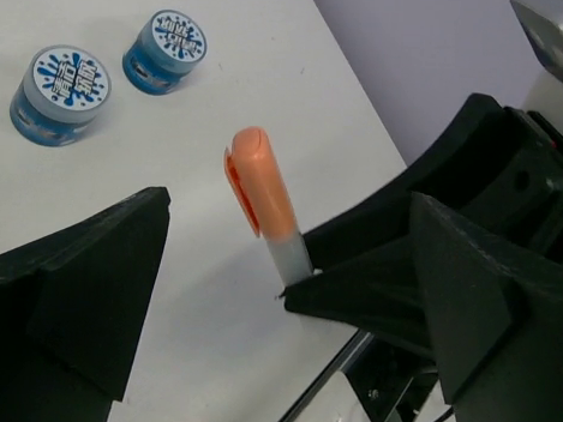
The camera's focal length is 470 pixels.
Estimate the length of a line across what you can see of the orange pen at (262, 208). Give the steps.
Physical size ≈ 1.9 cm
Opposite edges: (246, 214), (289, 199)
Size in pixels = √((289 − 246)² + (214 − 199)²) = 46 px
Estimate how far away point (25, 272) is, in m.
0.081
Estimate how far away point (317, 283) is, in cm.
20.2
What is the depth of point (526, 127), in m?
0.192
